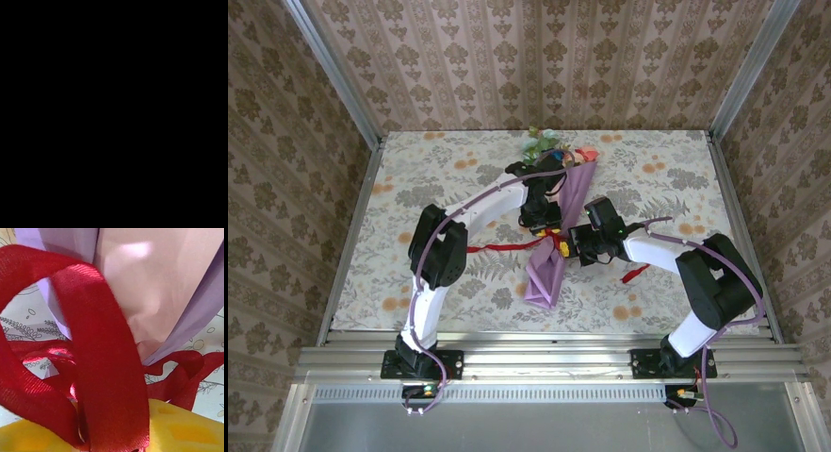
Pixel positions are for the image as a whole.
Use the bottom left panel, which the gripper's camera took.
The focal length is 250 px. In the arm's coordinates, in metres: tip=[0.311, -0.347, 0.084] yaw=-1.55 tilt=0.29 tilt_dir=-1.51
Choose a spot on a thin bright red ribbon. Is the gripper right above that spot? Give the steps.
Thin bright red ribbon: at (91, 379)
Where the gripper would land: (78, 334)
Error right in the image ≈ -0.008 m, ignoring height (the point only appears right of the landing spot because of the viewpoint)
Error up in the image ≈ 0.025 m, ignoring height (the point only appears below the landing spot because of the viewpoint)
Image right, in the arm's axes = (cos(yaw), sin(yaw)) = (cos(-1.55), sin(-1.55)) = (0.021, -1.000)
Image up, in the arm's axes = (-sin(yaw), cos(yaw)) = (1.000, 0.021)
Move = error right × image right + error up × image up = -0.008 × (0.021, -1.000) + 0.025 × (1.000, 0.021) = (0.025, 0.009) m
Target = tip + move = (0.311, -0.347) + (0.025, 0.009) = (0.336, -0.338) m
Distance to move = √(0.025² + 0.009²) = 0.027 m
Lined up (within 0.02 m)? 0.027 ≥ 0.02, so no
